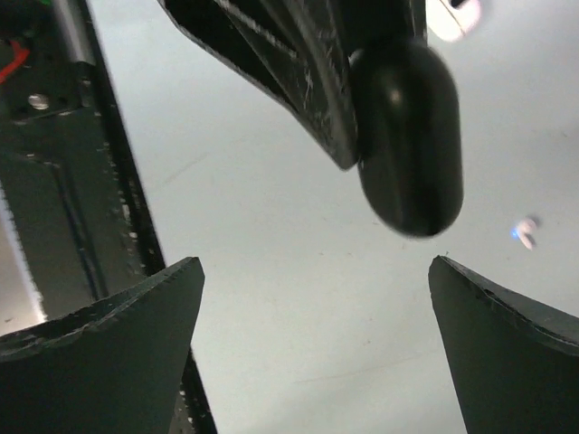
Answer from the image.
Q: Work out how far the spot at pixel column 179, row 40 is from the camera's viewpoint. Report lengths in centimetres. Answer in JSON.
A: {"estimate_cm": 37.9}
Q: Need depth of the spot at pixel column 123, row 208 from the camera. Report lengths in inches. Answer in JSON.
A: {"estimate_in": 16.0}
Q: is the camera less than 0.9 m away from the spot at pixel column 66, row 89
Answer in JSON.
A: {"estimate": true}
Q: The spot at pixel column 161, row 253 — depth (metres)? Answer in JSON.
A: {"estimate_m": 0.414}
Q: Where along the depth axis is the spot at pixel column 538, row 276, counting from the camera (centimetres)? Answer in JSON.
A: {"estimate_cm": 38.0}
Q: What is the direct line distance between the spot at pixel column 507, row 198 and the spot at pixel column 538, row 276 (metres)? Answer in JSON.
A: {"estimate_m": 0.089}
